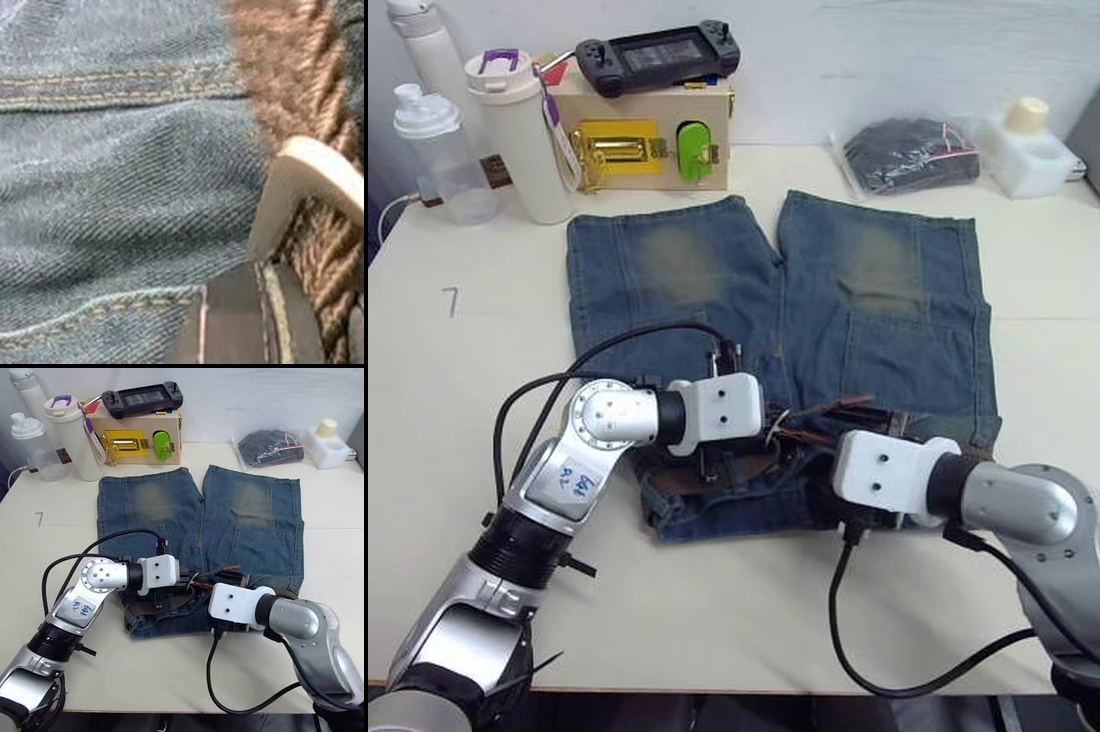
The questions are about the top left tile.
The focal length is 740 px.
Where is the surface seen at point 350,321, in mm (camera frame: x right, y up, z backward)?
(17, -14, -74)

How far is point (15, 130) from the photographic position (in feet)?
0.683

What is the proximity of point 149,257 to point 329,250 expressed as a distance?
7.6 centimetres

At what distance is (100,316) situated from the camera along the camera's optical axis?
14.5 centimetres

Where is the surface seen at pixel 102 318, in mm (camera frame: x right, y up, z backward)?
(-16, -27, -144)

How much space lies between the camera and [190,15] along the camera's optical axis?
0.671ft

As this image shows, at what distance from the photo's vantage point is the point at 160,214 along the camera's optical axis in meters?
0.155

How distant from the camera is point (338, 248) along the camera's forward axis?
0.077 m

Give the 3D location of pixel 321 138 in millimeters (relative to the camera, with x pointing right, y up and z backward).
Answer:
(16, 5, -82)

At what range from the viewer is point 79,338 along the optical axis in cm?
14.4

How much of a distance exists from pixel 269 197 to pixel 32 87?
0.139 m

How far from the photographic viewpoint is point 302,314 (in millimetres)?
73

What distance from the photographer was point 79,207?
0.555ft

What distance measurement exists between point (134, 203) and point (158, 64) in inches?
1.99

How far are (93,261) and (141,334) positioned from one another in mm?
26

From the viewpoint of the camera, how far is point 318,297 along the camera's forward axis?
0.075 metres
